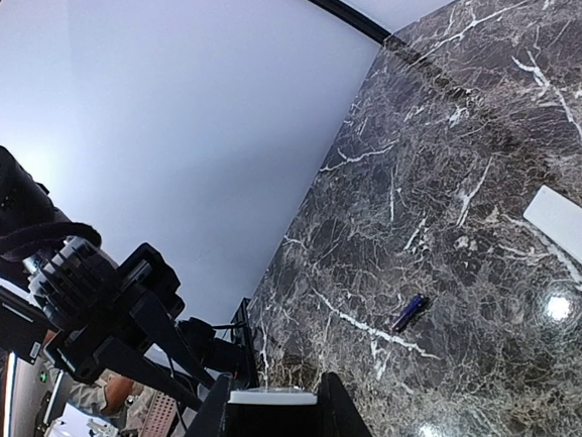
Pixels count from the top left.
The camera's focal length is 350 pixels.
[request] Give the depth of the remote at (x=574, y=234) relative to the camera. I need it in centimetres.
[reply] 16.8 centimetres
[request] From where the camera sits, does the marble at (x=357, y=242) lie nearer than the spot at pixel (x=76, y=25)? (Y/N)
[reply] Y
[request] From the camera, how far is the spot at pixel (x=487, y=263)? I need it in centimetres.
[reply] 23.4 centimetres
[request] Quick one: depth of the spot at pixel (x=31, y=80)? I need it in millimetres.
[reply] 608 millimetres
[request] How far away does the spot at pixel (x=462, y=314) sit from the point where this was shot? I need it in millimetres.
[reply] 236 millimetres
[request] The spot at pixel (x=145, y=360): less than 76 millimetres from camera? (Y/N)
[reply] N
